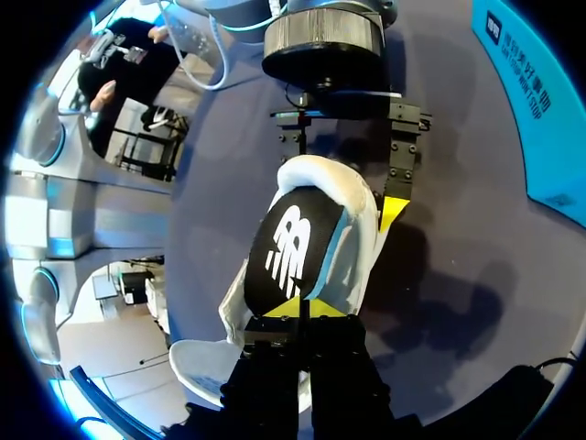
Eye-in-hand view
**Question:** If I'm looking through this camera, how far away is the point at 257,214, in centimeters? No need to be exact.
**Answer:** 25 cm.

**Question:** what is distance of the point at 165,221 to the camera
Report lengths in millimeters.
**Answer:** 609 mm.

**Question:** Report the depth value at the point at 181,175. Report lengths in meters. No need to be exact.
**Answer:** 0.36 m.

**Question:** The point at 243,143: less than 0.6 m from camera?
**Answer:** Yes.

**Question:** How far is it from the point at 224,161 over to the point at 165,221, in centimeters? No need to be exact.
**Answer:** 53 cm.

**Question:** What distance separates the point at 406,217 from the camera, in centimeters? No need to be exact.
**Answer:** 18 cm.

